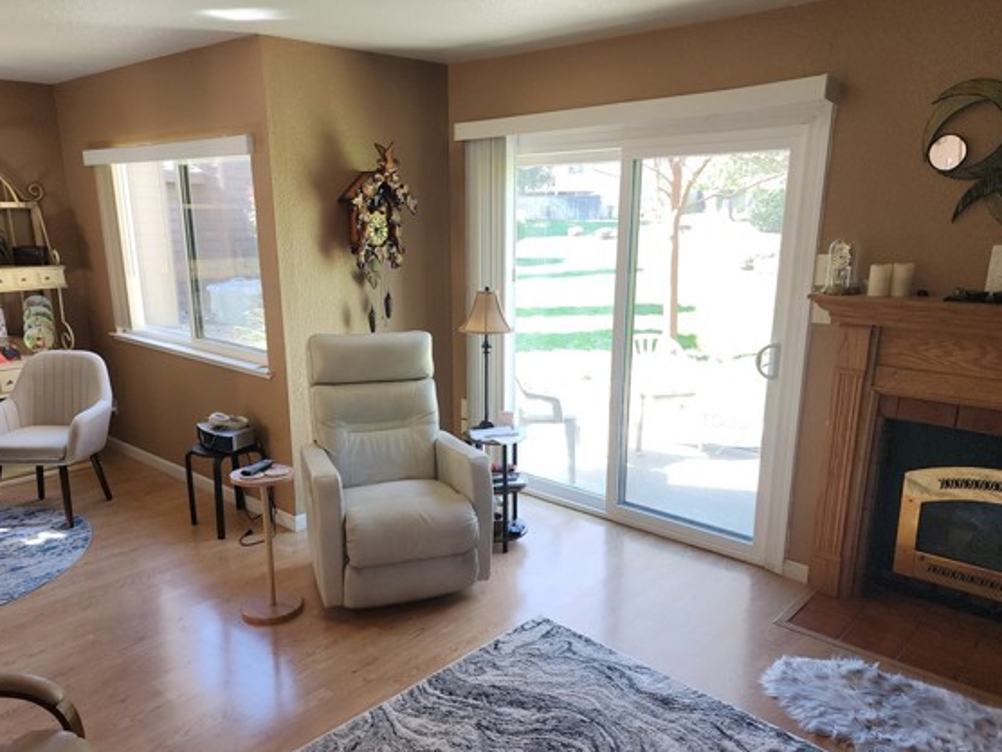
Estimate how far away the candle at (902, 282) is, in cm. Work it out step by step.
Endpoints: (904, 263), (901, 297)
Physical span ≈ 13.5 cm
Apparent span = √((904 - 901)² + (297 - 263)²) = 34 px
Focal length ≈ 770 px
Distance = focal length · physical span / apparent span = 770 · 13.5 / 34 = 305.7 cm
